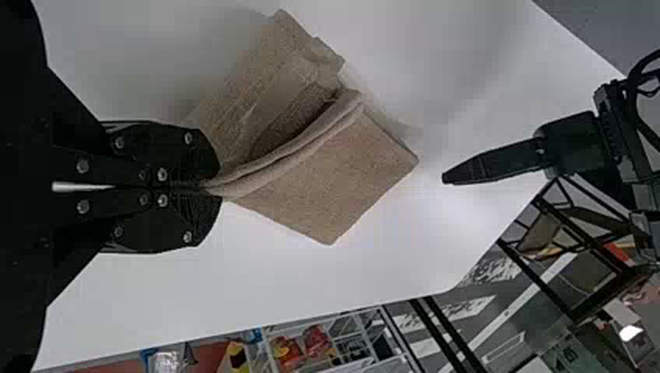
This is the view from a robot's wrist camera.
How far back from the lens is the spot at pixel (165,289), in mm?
422 millimeters
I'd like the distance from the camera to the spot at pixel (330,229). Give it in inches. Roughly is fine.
17 inches
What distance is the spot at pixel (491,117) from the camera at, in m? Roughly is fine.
0.50 meters
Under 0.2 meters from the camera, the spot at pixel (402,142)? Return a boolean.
false
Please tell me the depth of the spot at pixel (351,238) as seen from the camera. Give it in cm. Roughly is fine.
53 centimeters
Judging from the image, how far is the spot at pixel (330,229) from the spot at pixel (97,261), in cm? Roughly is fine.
26 centimeters
